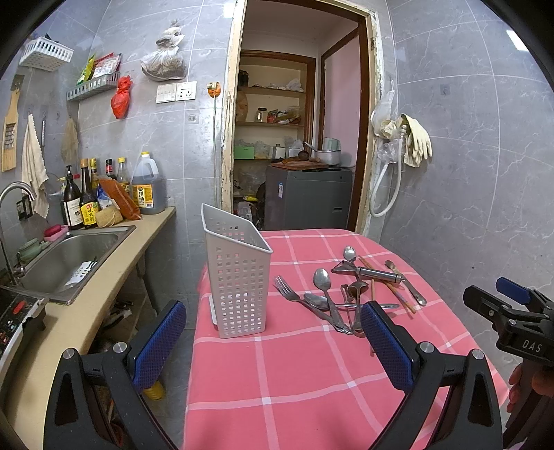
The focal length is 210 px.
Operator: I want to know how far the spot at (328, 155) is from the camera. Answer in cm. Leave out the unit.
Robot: 139.9
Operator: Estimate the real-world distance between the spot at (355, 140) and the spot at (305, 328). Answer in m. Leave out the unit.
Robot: 1.422
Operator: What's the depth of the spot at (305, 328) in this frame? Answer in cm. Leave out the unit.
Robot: 29.8
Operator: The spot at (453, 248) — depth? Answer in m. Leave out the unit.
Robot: 0.614
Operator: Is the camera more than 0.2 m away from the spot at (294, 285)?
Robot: Yes.
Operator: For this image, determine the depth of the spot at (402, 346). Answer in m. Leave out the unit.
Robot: 0.065
